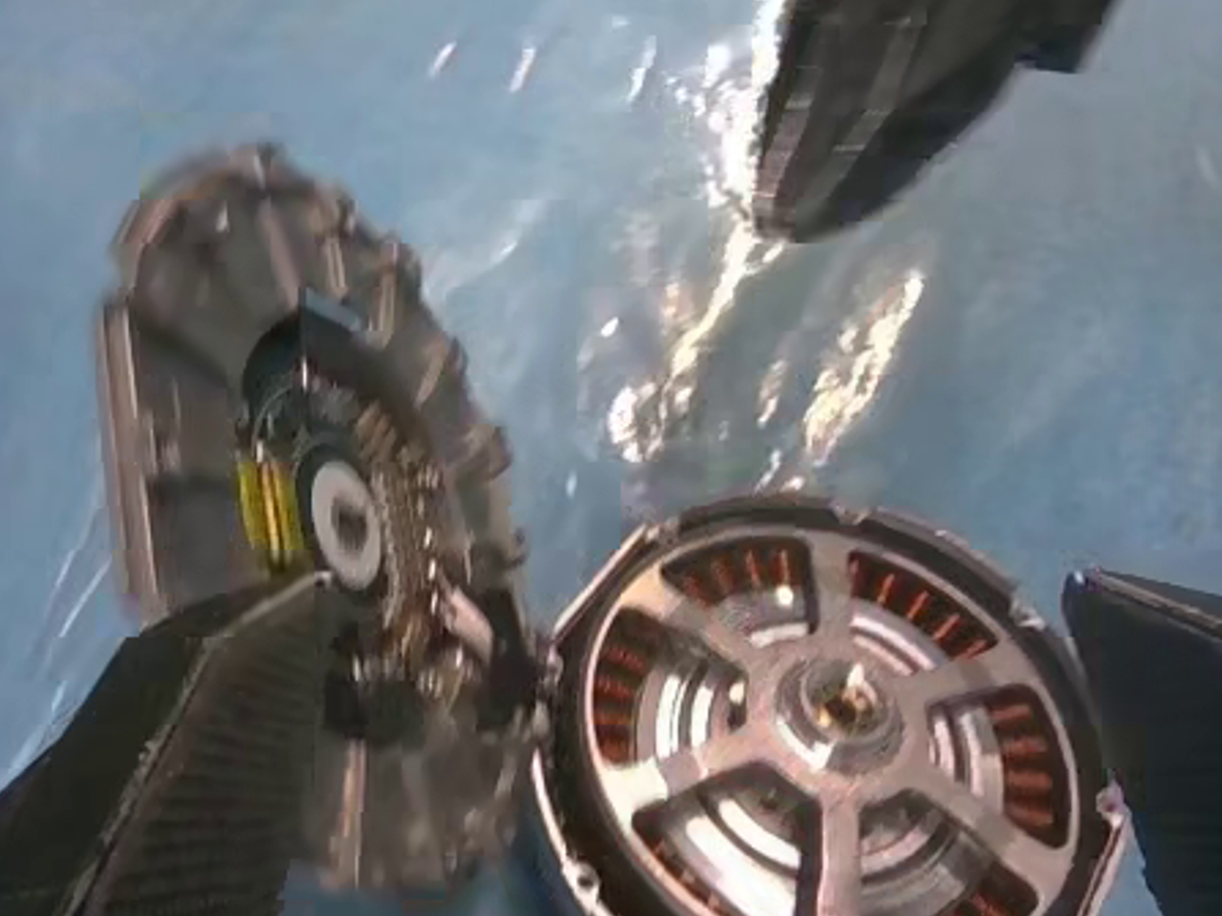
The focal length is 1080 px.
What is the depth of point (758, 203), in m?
0.142
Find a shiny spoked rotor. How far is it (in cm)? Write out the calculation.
Pixel: (829, 807)
Edges: (554, 741), (1116, 831)
Size in pixels = sqrt((1116 - 554)^2 + (831 - 741)^2) = 569 px
Actual size: about 8.7 cm
Distance from the camera = focal length * actual size / size in pixels = 1080 * 8.7 / 569 = 16.5 cm
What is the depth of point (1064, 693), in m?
0.177
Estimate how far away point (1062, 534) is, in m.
0.235
